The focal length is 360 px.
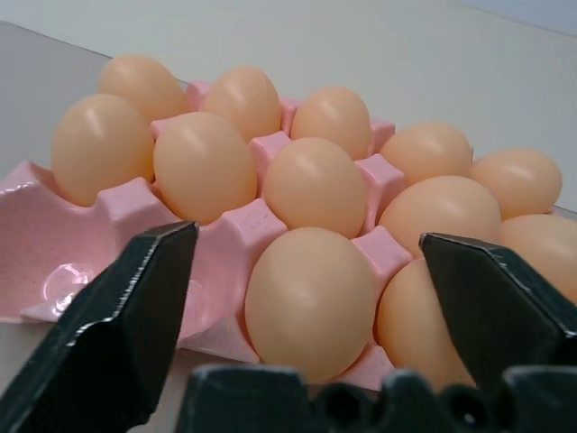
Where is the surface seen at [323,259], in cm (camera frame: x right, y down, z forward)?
(1.1, 1.2, 9.7)

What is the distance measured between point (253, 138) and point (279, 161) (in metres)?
0.035

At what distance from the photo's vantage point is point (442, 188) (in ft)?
0.437

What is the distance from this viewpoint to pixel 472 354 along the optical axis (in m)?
0.078

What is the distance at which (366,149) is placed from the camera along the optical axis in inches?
6.78

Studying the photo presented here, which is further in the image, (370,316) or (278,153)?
(278,153)

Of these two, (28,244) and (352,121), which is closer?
(28,244)

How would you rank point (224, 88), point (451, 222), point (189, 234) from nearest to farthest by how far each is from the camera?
1. point (189, 234)
2. point (451, 222)
3. point (224, 88)

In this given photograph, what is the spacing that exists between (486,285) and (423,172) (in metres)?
0.088

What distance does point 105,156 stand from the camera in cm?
13.1

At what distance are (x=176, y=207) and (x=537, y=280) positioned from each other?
108 mm

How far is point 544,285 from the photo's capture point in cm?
6.6

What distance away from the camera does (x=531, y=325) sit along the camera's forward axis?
0.062m

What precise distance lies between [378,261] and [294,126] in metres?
0.080

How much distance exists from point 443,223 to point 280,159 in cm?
6.2

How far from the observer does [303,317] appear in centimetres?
8.8

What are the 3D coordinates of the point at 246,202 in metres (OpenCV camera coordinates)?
(-0.014, -0.005, 0.137)

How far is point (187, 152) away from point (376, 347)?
0.091 m

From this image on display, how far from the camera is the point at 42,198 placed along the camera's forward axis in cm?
12.9

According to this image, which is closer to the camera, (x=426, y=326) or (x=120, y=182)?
(x=426, y=326)

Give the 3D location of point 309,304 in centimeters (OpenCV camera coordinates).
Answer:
(0.6, 2.2, 8.9)

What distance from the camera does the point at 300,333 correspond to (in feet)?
0.287

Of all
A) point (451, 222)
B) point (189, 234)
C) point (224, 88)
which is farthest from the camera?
point (224, 88)
